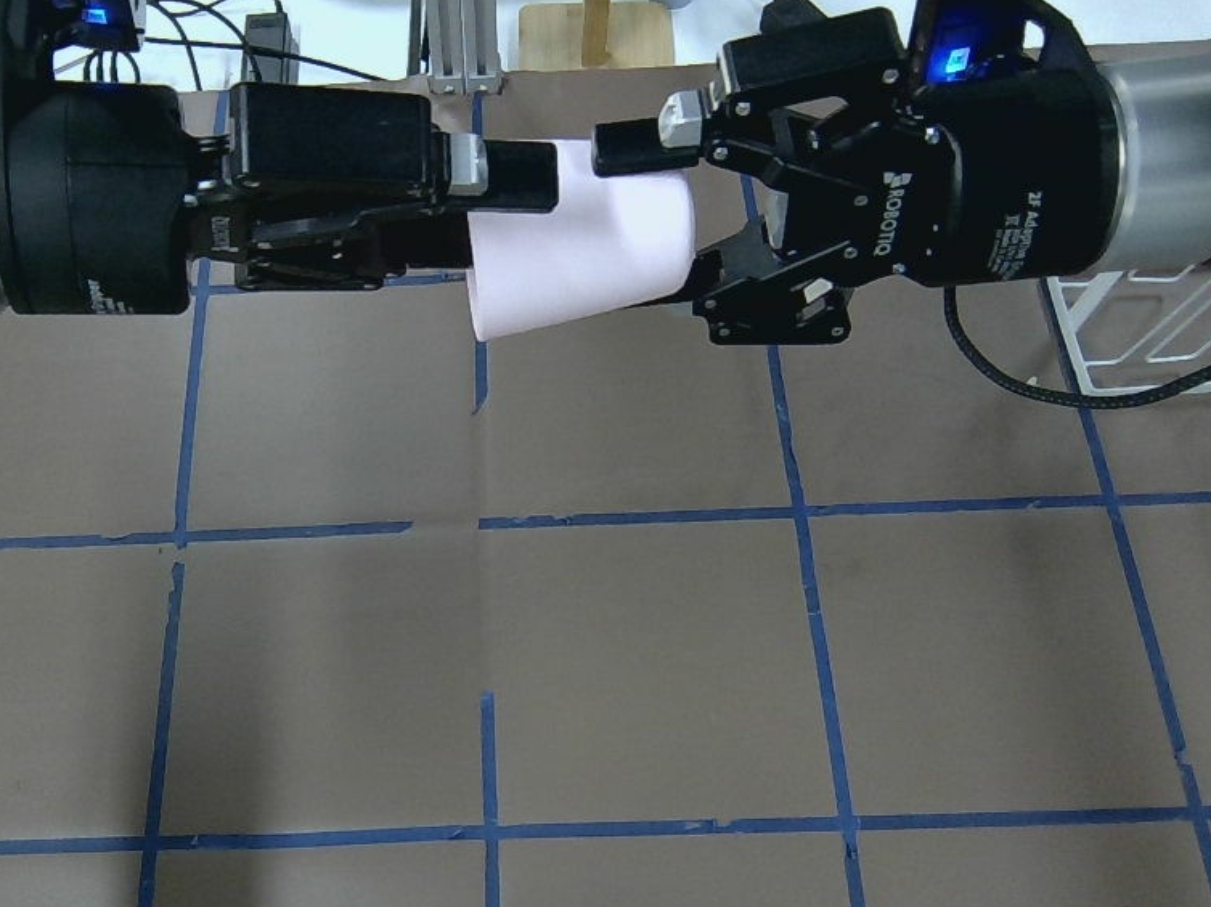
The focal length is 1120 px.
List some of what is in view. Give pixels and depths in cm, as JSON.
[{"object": "aluminium frame post", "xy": [461, 0], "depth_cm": 97.4}, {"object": "wooden mug tree stand", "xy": [593, 31], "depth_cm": 114.1}]
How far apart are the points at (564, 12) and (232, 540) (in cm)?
70.6
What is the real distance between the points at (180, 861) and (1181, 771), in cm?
69.9
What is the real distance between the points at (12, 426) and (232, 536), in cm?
22.3
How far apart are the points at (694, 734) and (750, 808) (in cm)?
6.3
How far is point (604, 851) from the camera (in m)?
0.775
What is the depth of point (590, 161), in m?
0.409
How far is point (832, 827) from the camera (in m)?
0.774
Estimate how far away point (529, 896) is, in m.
0.769
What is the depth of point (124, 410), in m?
0.948
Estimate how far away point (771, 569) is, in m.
0.859
